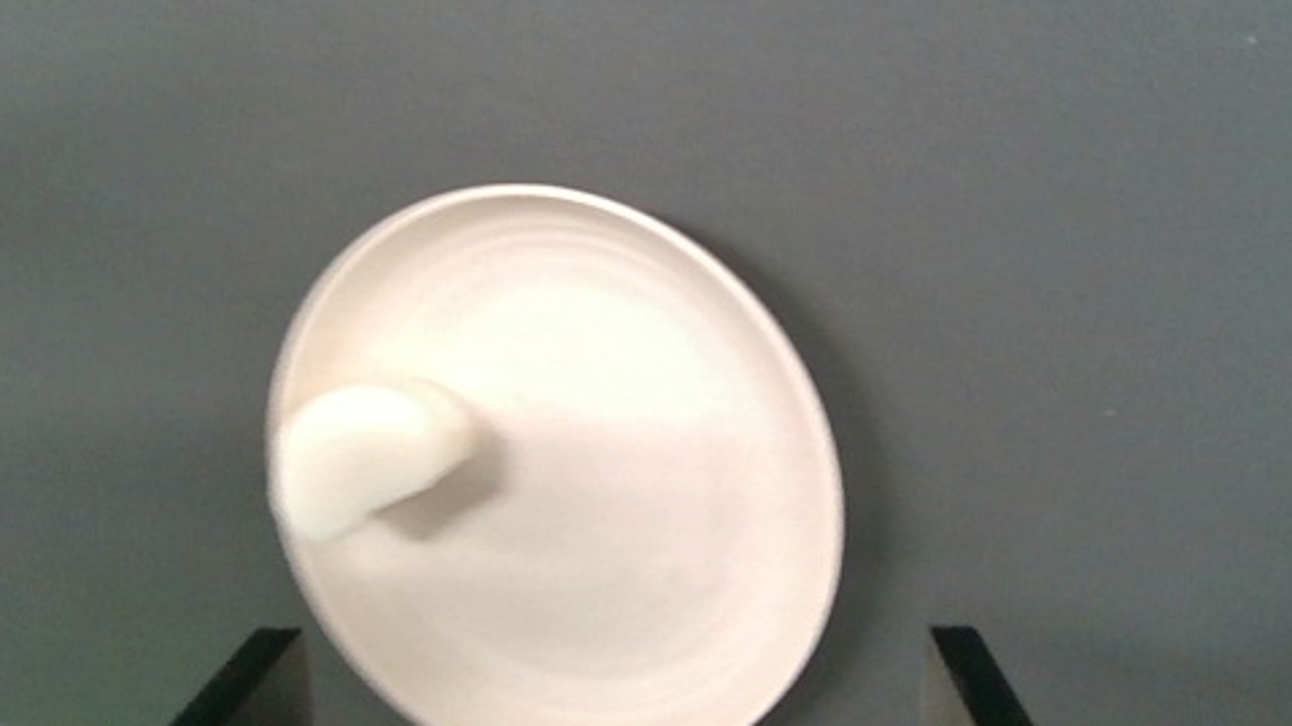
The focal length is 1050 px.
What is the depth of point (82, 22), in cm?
38.7
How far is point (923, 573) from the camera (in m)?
0.33
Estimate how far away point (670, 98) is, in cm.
32.6
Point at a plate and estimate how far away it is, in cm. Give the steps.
Location: (589, 608)
Edge pixels: (335, 263), (776, 703)
Apparent size = √((776 − 335)² + (703 − 263)²) = 623 px
True size ≈ 19.7 cm
Depth = focal length × true size / apparent size = 1050 × 19.7 / 623 = 33.2 cm
